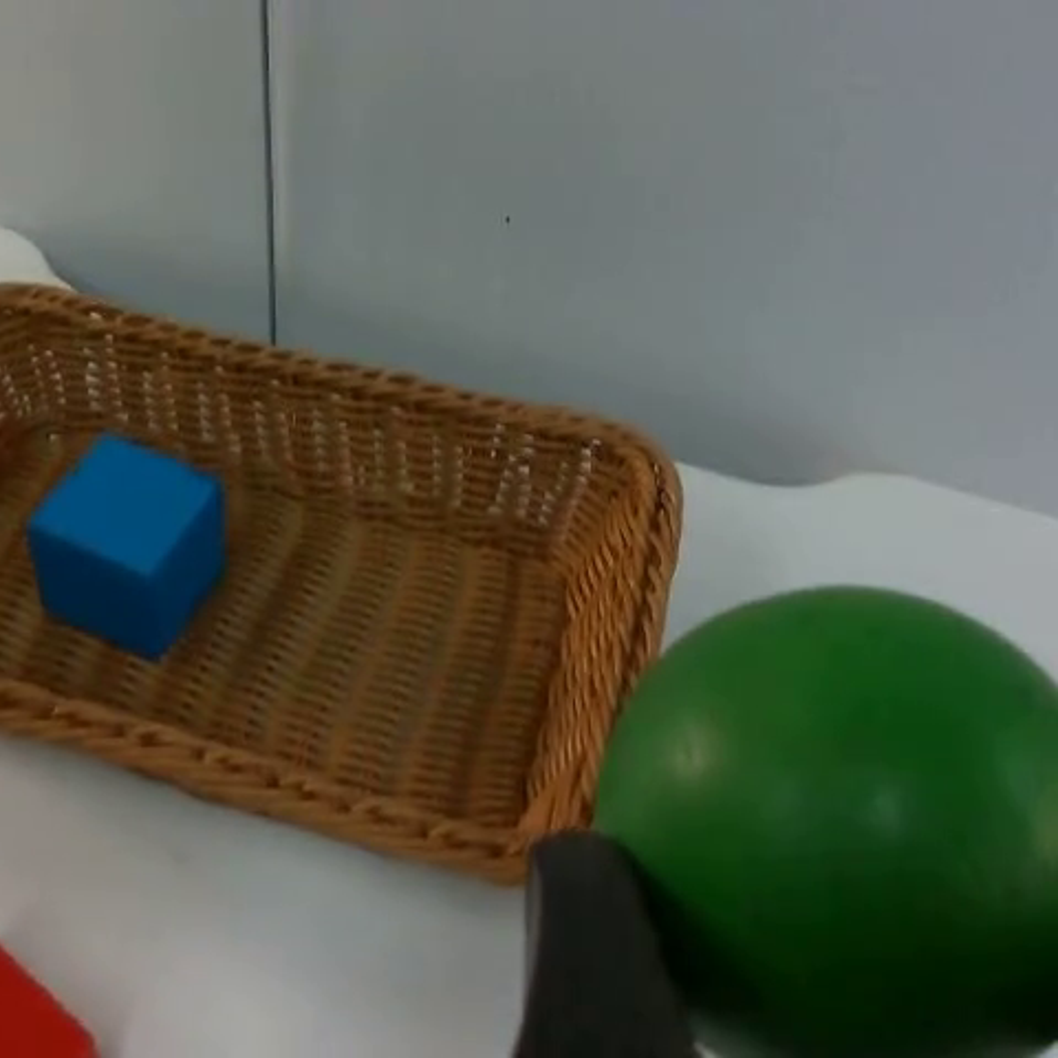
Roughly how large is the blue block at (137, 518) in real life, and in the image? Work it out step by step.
Physical size ≈ 7.1 cm
Endpoints: (86, 631), (166, 457)
Size in pixels = √((166 − 86)² + (631 − 457)²) = 192 px
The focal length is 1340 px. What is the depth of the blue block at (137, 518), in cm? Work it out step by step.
Depth = focal length × physical size / size in pixels = 1340 × 7.1 / 192 = 49.6 cm
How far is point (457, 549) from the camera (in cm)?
53.6
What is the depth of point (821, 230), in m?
0.511
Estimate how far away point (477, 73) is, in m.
0.518
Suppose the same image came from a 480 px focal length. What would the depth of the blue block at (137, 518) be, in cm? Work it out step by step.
Depth = focal length × physical size / size in pixels = 480 × 7.1 / 192 = 17.8 cm
